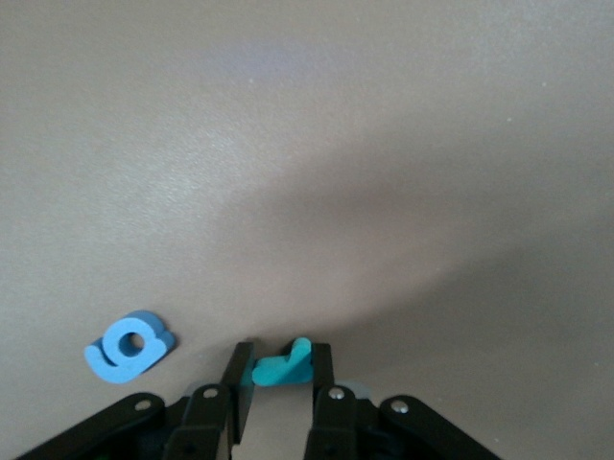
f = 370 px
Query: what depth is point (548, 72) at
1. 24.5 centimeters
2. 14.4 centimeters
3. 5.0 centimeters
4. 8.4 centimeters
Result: 2.
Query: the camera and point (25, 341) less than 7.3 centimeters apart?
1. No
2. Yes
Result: 1.
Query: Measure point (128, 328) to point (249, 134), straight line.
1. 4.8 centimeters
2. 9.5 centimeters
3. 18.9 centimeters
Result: 2.
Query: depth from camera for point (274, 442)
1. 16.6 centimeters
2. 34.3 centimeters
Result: 1.
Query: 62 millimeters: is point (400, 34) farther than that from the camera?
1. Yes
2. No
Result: 1.
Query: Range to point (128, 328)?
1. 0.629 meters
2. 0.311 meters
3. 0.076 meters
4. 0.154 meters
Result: 4.
